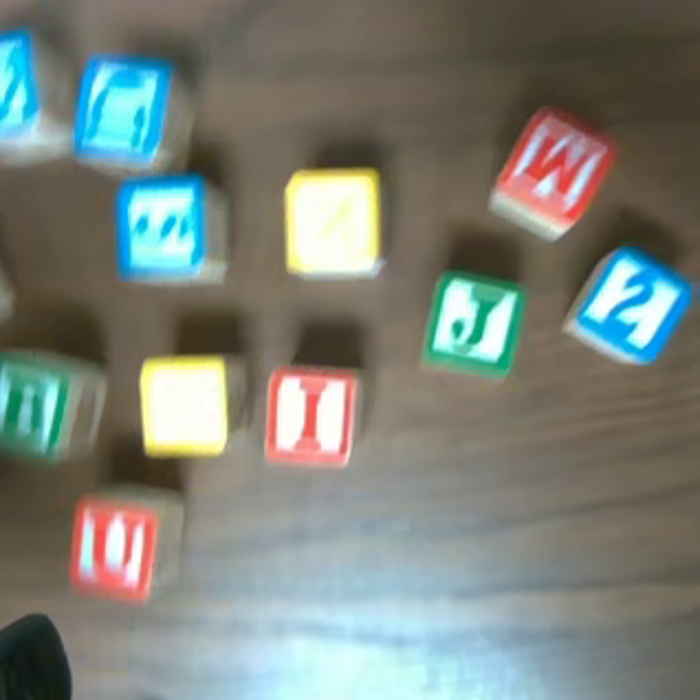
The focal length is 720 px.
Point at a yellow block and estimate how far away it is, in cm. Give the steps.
Position in the image: (333, 197)
Opposite edges: (333, 170), (333, 276)
Size in pixels = 276 − 170 = 106 px
True size ≈ 3.6 cm
Distance from the camera = focal length × true size / size in pixels = 720 × 3.6 / 106 = 24.5 cm
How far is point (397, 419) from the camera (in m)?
0.28
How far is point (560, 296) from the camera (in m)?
0.27
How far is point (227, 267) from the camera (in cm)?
27.8
